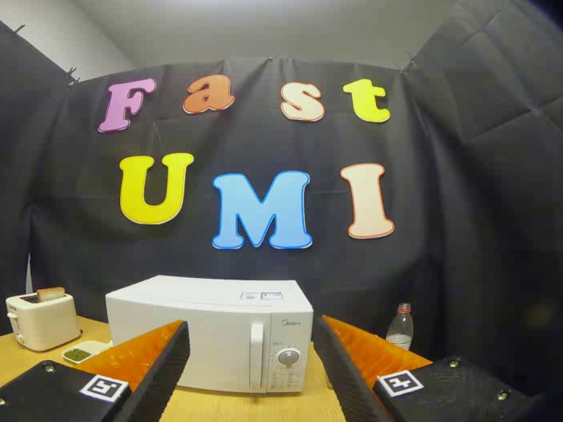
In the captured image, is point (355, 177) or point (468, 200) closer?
point (468, 200)

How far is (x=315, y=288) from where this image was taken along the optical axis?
0.816 m

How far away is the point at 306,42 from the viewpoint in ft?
6.169

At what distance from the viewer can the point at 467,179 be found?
28.88 inches

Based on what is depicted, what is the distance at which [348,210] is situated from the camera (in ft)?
2.895

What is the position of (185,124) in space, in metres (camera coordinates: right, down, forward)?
(-0.383, -0.413, 0.978)

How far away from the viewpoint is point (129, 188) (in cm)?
89.0

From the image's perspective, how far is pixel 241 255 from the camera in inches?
34.08

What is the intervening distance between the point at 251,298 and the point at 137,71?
4.337 feet

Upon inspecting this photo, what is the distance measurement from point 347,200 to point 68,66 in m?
2.118

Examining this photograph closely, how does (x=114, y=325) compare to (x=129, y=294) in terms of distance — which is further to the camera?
(x=129, y=294)

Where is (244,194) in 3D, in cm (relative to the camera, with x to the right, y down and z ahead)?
(-12.8, -6.7, 91.3)

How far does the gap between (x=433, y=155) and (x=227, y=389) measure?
1072 mm

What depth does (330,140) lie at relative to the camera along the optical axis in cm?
97.8

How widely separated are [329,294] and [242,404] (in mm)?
502

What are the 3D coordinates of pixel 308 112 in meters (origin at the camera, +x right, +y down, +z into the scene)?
(0.118, -0.464, 1.014)

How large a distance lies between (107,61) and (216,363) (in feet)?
8.638

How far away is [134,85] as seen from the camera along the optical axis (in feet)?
3.246

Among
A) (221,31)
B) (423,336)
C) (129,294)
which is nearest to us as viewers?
(129,294)

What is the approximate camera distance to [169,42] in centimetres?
180.1

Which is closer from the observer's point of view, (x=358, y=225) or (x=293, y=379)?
(x=293, y=379)

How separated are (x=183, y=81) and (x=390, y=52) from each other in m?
1.964

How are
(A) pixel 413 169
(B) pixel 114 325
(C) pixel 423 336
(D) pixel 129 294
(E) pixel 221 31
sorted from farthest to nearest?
(E) pixel 221 31 > (A) pixel 413 169 > (C) pixel 423 336 > (D) pixel 129 294 > (B) pixel 114 325
